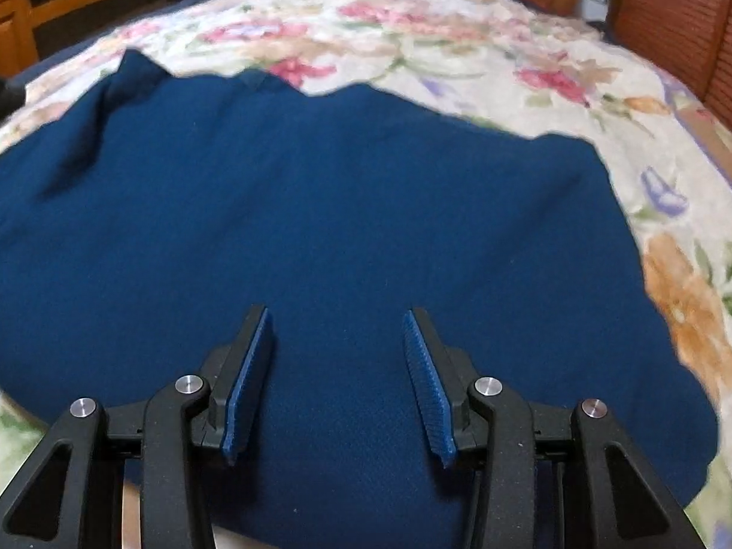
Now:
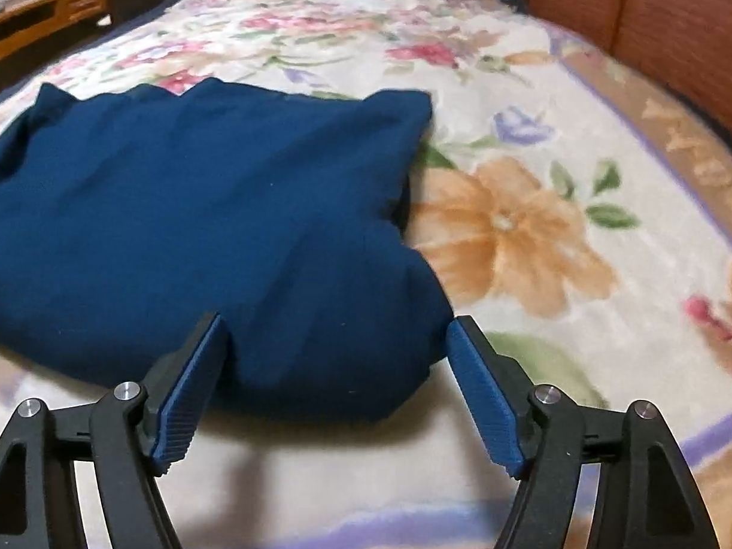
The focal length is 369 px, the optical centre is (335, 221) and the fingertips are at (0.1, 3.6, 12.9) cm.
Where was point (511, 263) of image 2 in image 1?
[689, 360]
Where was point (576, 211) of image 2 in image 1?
[716, 299]
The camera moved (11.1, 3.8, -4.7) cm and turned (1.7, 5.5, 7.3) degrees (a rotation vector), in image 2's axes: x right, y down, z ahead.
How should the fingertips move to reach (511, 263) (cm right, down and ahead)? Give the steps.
Match in image 1: (689, 360)
Lens distortion: too large to triangulate
Depth ≈ 20.0 cm
Right of the camera ≈ 10.4 cm
Down from the camera ≈ 2.5 cm
From the fingertips = (right, down, depth) − fingertips = (10.4, 2.5, 20.0) − (0.1, 3.6, 12.9) = (10.3, -1.1, 7.1) cm
Between the fingers? no
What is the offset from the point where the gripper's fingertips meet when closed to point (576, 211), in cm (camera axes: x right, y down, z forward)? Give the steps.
Match in image 1: (716, 299)
Lens distortion: too large to triangulate
Depth ≈ 24.3 cm
Right of the camera ≈ 18.7 cm
Down from the camera ≈ -0.8 cm
From the fingertips = (right, down, depth) − fingertips = (18.7, -0.8, 24.3) − (0.1, 3.6, 12.9) = (18.6, -4.4, 11.4) cm
Between the fingers? no
